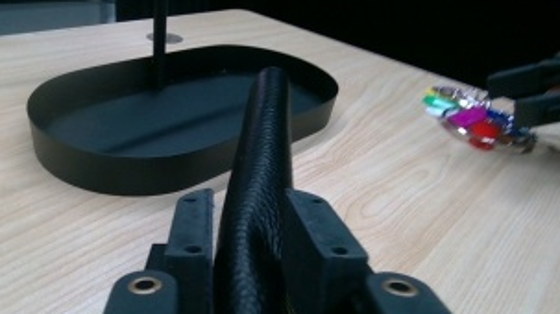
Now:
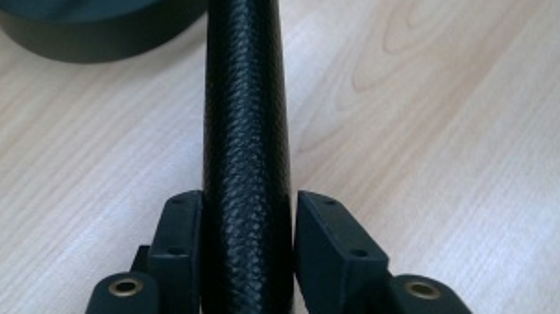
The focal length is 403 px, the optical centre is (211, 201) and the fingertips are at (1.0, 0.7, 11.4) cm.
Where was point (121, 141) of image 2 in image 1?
[116, 250]
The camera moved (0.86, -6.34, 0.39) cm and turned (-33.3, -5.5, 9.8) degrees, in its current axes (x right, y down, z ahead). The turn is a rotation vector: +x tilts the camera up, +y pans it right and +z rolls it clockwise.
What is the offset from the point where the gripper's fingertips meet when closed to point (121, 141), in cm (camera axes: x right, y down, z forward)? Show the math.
In image 1: (116, 250)
Lens distortion: small
Corrected for the turn = (116, 250) rotated by (33.3, 5.5, -9.8) degrees = (139, 18)
Parallax in y = 18 − 141 = -123 px
Pixels from centre = 18 − 201 = -183 px
Depth = (focal length × move down − pixels from centre × move ahead) / parallax = (403 × (-6.34) − (-183) × 0.39) / (-123) = (-2555.02 − (-71.37)) / (-123) = -2483.65 / (-123) = 20.2 cm
Right of the camera = (x − centre x) × depth / focal length = (121 − 211) × 20.2 / 403 = -4.5 cm
Down from the camera = (y − centre y) × depth / focal length = (141 − 201) × 20.2 / 403 = -3.0 cm
From the fingertips = (right, down, depth) − fingertips = (-4.5, -3.0, 20.2) − (1.0, 0.7, 11.4) = (-5.5, -3.7, 8.8) cm
Between the fingers? no
